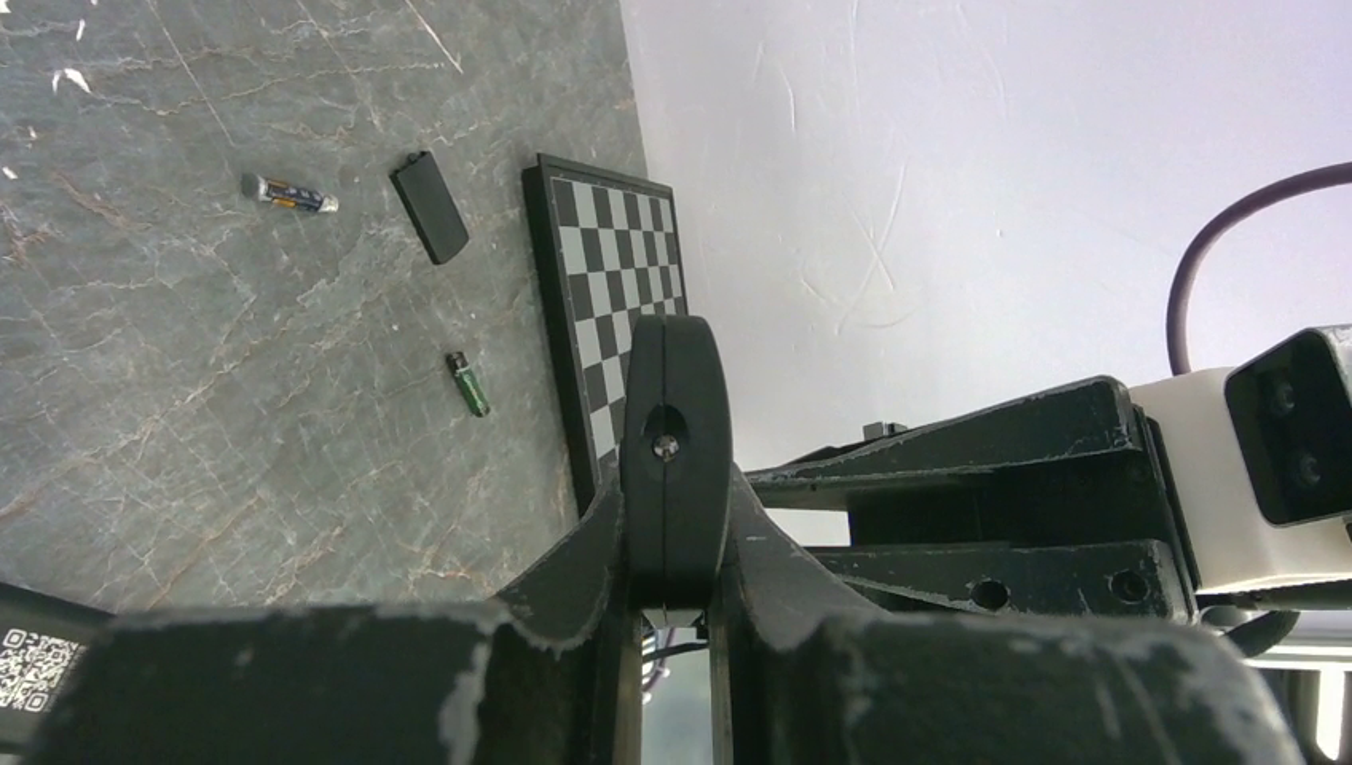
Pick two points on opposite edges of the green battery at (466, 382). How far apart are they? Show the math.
Physical span ≈ 4.3 cm
Edges: (452, 353), (484, 416)
Span in pixels = √((484 - 452)² + (416 - 353)²) = 71 px
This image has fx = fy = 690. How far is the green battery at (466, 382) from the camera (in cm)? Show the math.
Depth = focal length · physical span / span in pixels = 690 · 4.3 / 71 = 41.8 cm
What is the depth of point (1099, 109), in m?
0.680
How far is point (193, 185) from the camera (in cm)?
26.1
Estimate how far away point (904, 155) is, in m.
0.734
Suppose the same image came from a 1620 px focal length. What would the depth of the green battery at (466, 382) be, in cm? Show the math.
Depth = focal length · physical span / span in pixels = 1620 · 4.3 / 71 = 98.1 cm
